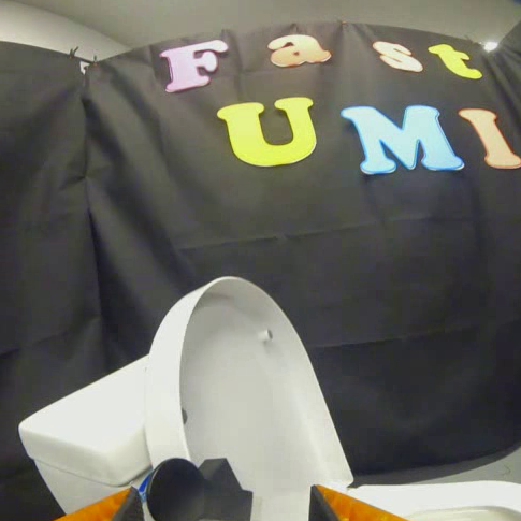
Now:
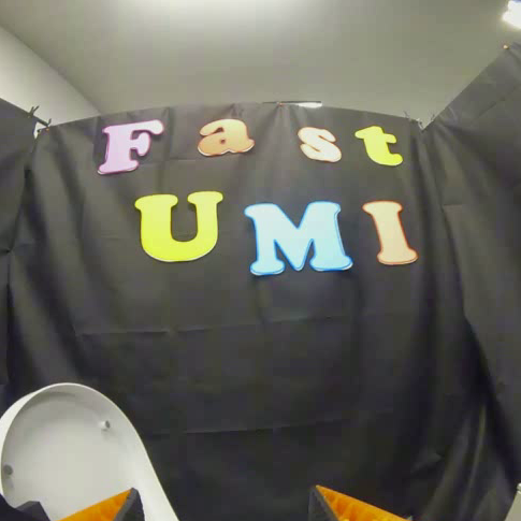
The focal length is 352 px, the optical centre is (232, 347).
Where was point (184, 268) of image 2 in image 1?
[285, 171]
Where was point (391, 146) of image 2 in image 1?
[467, 62]
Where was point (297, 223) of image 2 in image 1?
[399, 125]
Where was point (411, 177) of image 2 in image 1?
[496, 91]
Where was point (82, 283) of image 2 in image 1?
[175, 197]
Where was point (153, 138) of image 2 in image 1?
[218, 55]
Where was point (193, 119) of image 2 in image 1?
[256, 38]
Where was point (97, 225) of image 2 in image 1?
[178, 139]
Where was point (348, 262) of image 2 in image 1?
[459, 163]
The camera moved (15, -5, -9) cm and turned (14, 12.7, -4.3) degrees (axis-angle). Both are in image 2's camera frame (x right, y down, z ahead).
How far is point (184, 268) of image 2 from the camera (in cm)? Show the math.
In image 1: (285, 171)
Lens distortion: too large to triangulate
Depth by eye ~ 120.2 cm
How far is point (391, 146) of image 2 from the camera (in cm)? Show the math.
In image 1: (467, 62)
Lens distortion: too large to triangulate
Depth by eye ~ 131.3 cm
